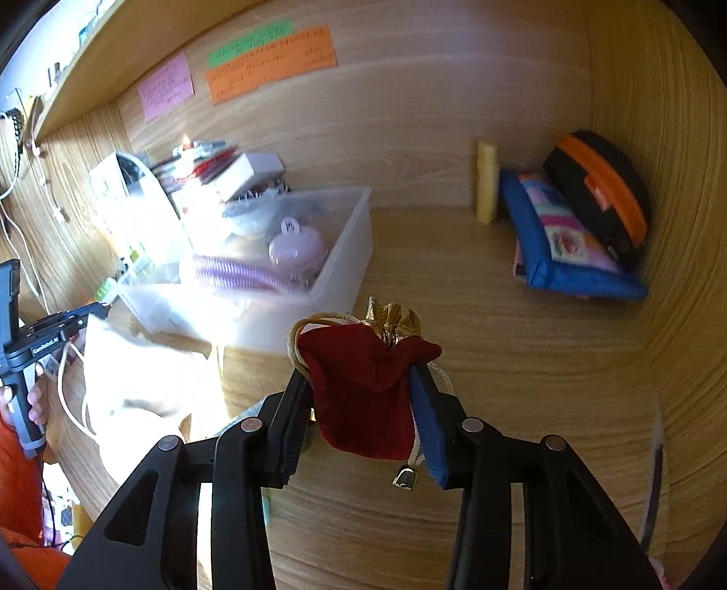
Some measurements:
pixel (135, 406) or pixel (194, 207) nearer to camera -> Measured from the camera, the closer of pixel (135, 406) and pixel (194, 207) is pixel (135, 406).
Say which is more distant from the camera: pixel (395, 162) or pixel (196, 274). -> Comparing pixel (196, 274) and pixel (395, 162), the more distant object is pixel (395, 162).
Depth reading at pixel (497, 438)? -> Pixel (497, 438) appears at a camera distance of 6.9 cm.
